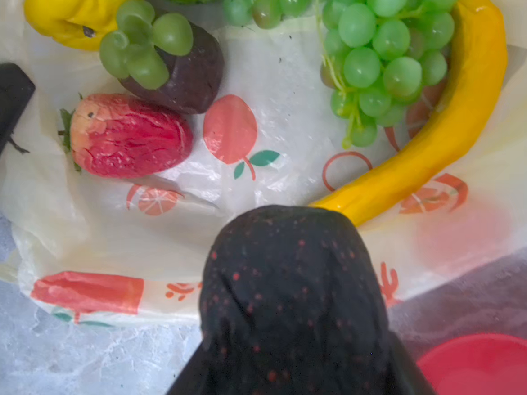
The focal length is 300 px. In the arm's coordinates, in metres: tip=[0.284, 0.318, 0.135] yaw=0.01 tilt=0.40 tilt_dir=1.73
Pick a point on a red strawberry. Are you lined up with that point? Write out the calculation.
Red strawberry: at (132, 139)
Spot straight below the gripper: (305, 349)
Gap right in the picture: about -0.109 m
Gap up in the picture: about 0.066 m
Picture right, in the arm's axes = (cos(yaw), sin(yaw)) = (cos(0.01), sin(0.01)) = (1.000, 0.010)
Picture up, in the arm's axes = (-sin(yaw), cos(yaw)) = (-0.010, 1.000)
Move = gap right * picture right + gap up * picture up = -0.109 * (1.000, 0.010) + 0.066 * (-0.010, 1.000) = (-0.110, 0.065) m
Target = tip + move = (0.284, 0.318) + (-0.110, 0.065) = (0.174, 0.383) m
Distance to move = sqrt((-0.110)^2 + 0.065^2) = 0.128 m
Lined up (within 0.02 m)? 0.128 >= 0.02, so no
